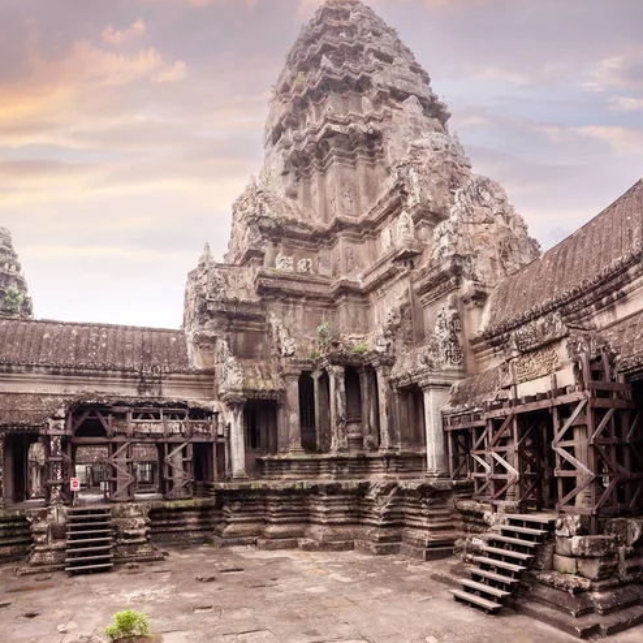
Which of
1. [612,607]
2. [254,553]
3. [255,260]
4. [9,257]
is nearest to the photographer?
[612,607]

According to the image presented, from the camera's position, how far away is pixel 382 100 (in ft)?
94.2

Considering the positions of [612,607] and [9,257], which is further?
[9,257]

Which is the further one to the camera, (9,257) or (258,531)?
(9,257)

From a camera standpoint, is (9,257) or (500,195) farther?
(9,257)

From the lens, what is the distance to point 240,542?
18.8 m

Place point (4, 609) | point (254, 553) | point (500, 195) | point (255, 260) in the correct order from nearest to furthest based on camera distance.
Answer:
point (4, 609)
point (254, 553)
point (500, 195)
point (255, 260)

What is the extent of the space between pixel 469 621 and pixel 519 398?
446cm

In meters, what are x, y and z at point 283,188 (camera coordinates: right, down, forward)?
(-1.92, -6.68, 30.29)

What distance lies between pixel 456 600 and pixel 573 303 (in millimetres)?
7867

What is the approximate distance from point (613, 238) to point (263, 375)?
12.6 metres

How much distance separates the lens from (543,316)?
16394 millimetres

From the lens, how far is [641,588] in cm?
1015

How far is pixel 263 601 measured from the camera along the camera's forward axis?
11669 mm

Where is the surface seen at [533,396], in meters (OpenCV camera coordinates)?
(4.12, 1.45, 12.13)

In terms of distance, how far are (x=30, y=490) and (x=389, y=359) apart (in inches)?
722

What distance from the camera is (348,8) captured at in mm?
32060

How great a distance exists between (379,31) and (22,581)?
94.8ft

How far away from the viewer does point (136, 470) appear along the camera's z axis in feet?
109

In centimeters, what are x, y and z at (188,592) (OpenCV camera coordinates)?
(-271, 548, 1254)

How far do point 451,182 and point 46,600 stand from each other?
64.3 ft

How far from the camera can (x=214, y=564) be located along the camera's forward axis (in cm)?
1567

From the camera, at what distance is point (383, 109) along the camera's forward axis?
28.0m
